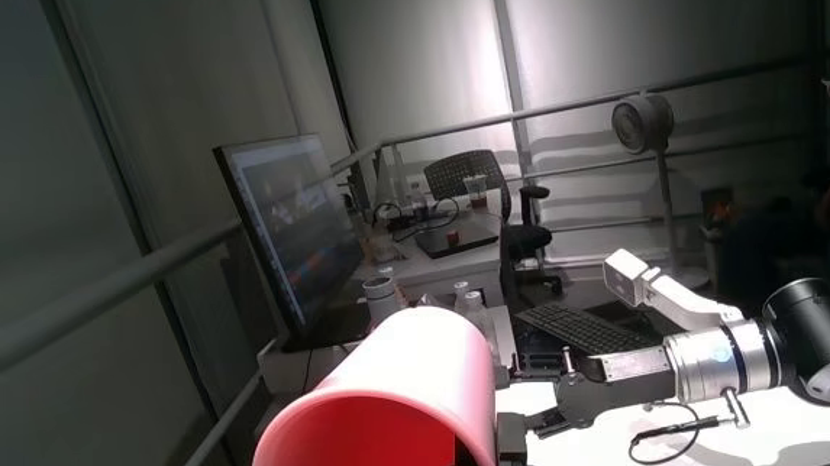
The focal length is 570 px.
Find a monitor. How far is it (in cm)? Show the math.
Position in the image: (278, 180)
Endpoints: (265, 141), (328, 304)
Apparent span = sqrt((328 - 265)**2 + (304 - 141)**2) = 175 px
Actual span ~ 34.9 cm
Distance from the camera = focal length * actual span / apparent span = 570 * 34.9 / 175 = 113.7 cm
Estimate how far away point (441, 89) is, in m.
3.190
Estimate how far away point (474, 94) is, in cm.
316.9
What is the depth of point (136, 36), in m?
1.366
